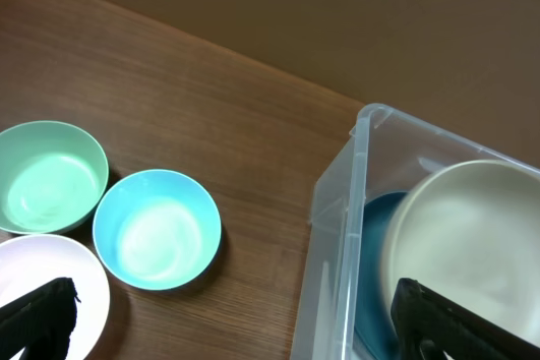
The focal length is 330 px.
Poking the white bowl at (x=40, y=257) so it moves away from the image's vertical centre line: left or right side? right
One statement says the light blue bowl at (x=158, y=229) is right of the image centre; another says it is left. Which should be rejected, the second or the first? the first
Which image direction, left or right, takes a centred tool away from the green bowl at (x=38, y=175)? right
